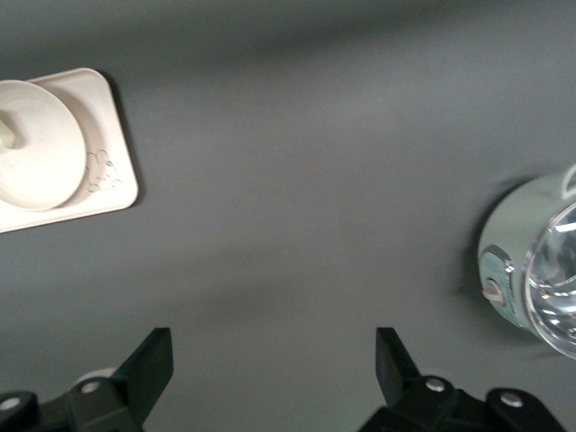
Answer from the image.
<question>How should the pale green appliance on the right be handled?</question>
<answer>Gently, keeping it upright.</answer>
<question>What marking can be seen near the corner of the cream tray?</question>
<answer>There is a small line drawing of a cartoon animal with upright ears.</answer>
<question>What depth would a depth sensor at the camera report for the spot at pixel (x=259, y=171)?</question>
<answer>Approximately 557 millimeters.</answer>
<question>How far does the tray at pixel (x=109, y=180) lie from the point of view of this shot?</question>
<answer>Approximately 569 millimeters.</answer>
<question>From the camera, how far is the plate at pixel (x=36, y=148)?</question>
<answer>Approximately 564 millimeters.</answer>
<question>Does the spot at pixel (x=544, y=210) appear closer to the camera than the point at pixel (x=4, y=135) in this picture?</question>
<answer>Yes.</answer>
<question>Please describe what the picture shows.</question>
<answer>Two black gripper fingers are above a plain grey surface, with a round white item on a cream tray at the left and a pale green appliance with a clear lid at the right.</answer>
